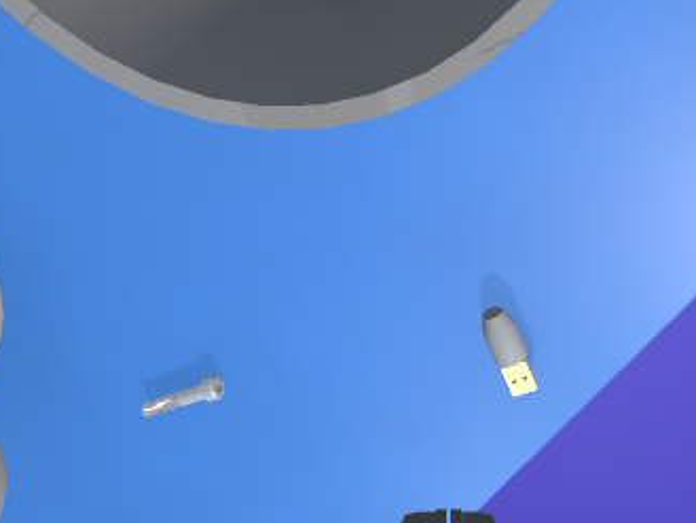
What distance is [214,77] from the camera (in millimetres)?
85

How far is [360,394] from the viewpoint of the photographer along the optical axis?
207mm

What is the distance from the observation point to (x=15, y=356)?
0.726 feet

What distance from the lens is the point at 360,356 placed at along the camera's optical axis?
0.20 meters

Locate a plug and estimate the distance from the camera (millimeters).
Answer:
(508, 350), 179 millimeters

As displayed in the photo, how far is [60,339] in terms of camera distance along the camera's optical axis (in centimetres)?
21.5

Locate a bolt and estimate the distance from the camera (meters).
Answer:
(187, 397), 0.211 meters

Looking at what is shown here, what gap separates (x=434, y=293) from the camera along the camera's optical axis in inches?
7.29

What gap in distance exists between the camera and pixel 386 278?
18.5 cm

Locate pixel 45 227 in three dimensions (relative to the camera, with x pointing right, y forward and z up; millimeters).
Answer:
(-86, 196, 10)

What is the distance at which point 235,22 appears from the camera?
102 mm

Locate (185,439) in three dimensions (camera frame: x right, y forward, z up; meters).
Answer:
(-0.055, 0.228, -0.063)
